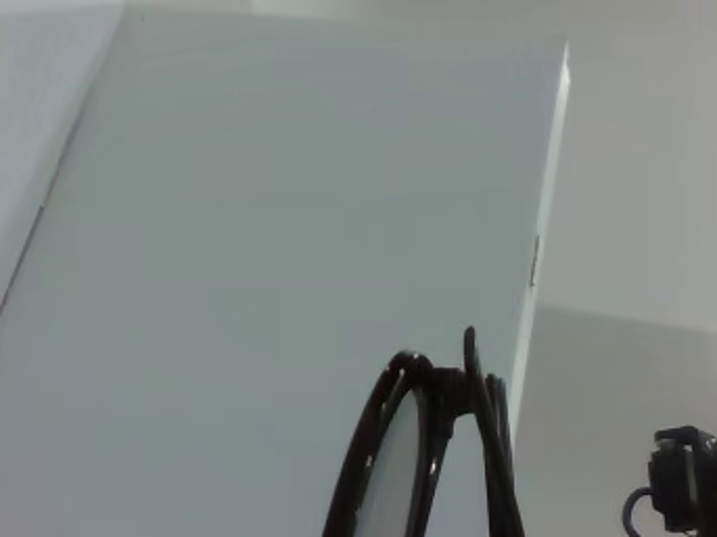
Can you tell me whether the spot at pixel x=299, y=105 or the spot at pixel x=711, y=230 is closer to the camera?
Answer: the spot at pixel x=299, y=105
Is the spot at pixel x=582, y=249 nearer the camera than the spot at pixel x=354, y=80, or is it the reverse?
Answer: the spot at pixel x=354, y=80
is the spot at pixel x=655, y=241 nearer to camera compared to the spot at pixel x=331, y=446
Answer: no
